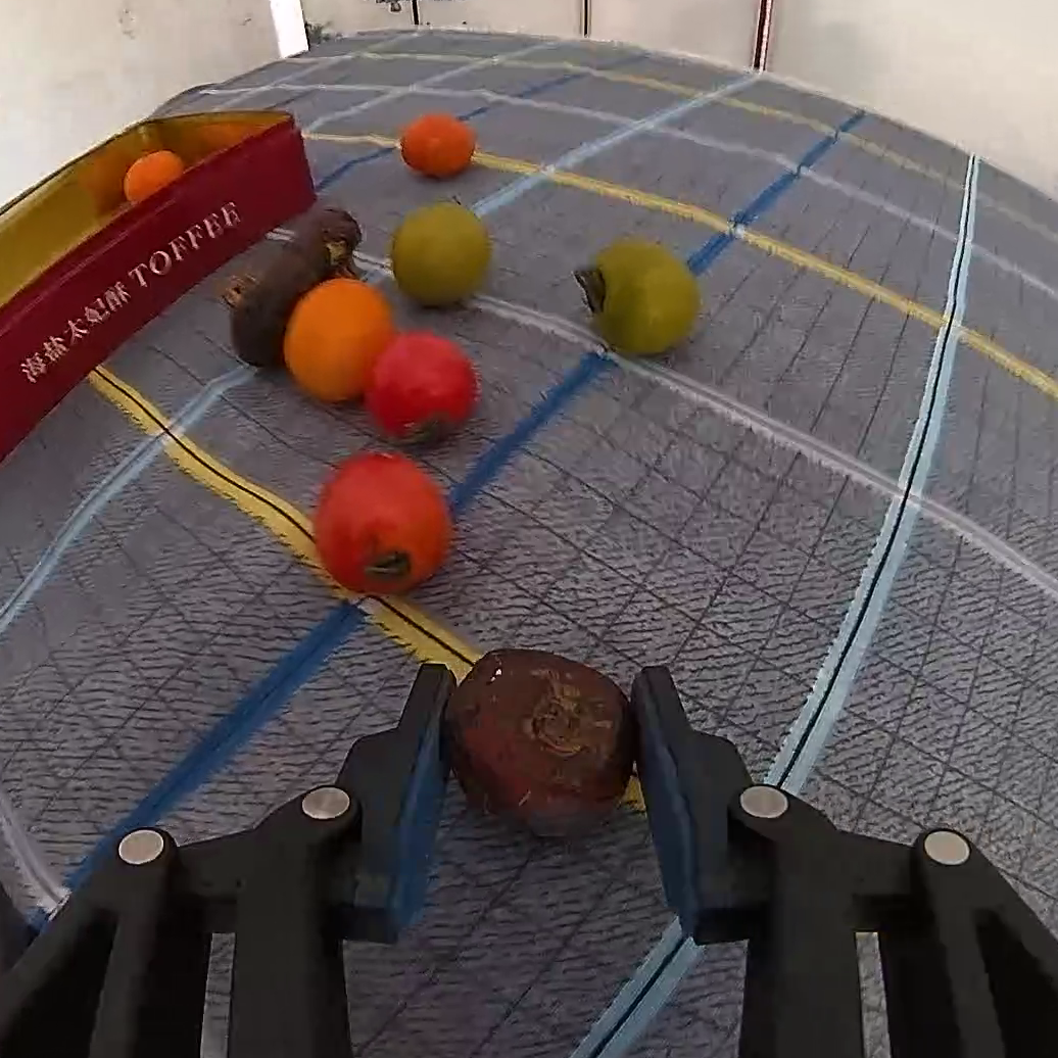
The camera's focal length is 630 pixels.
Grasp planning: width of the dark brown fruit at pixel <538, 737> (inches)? 1.3 inches
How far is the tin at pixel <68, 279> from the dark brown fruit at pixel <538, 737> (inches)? 9.4 inches
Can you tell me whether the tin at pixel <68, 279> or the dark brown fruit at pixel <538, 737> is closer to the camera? the dark brown fruit
